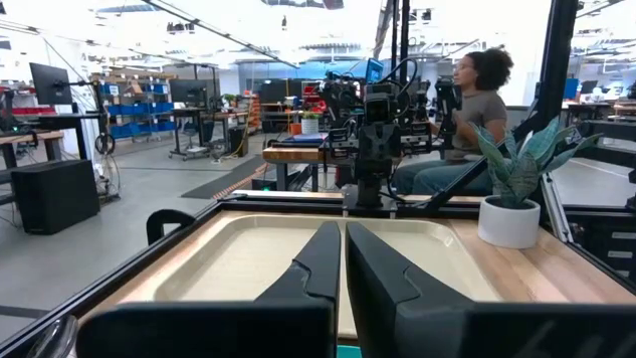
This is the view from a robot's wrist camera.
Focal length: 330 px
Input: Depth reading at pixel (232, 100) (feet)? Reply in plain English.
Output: Pixel (232, 100) appears at a camera distance of 17.8 ft.
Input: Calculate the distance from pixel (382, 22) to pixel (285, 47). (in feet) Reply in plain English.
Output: Measured point to point, pixel (382, 22) and pixel (285, 47) are 5.0 ft apart.
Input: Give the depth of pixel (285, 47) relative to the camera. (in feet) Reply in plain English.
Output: From the lens, pixel (285, 47) is about 17.1 ft away.
